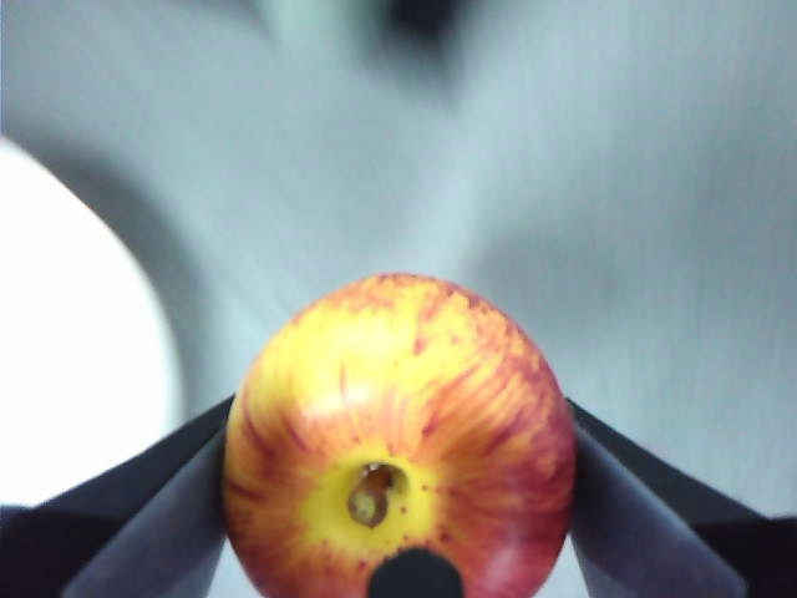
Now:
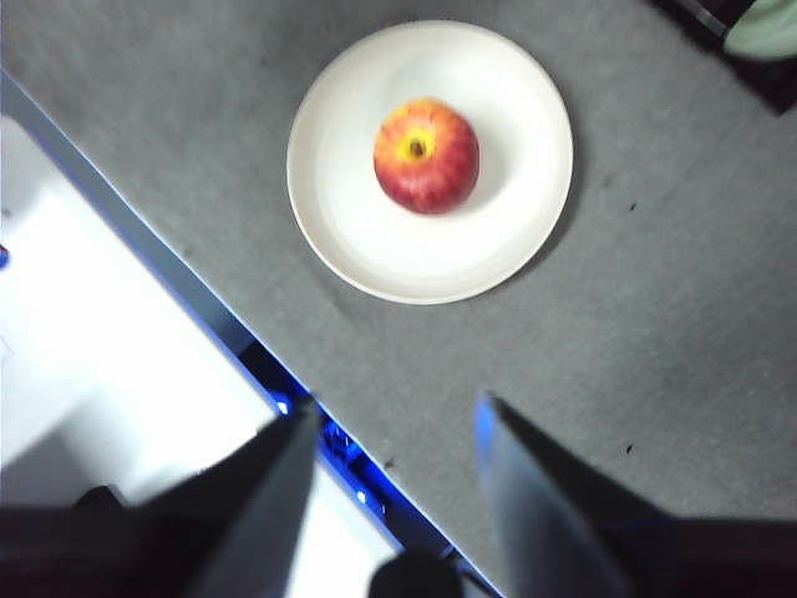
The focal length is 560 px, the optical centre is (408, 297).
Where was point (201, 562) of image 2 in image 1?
on the gripper
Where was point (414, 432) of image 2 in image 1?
out of view
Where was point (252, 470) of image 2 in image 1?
on the gripper
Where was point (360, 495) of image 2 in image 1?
out of view
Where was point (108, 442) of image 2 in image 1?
out of view
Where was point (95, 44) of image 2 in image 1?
out of view
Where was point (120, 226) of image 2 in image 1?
out of view
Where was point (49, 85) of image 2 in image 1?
out of view
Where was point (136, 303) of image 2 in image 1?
out of view
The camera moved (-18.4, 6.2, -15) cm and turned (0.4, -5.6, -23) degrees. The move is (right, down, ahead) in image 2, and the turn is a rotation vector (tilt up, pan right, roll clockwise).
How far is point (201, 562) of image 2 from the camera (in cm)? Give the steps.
In image 1: it moves with the camera, so can't triangulate
Estimated depth ≈ 6.9 cm
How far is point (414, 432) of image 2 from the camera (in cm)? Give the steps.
In image 1: out of view, so can't triangulate
Estimated depth ≈ 39.4 cm
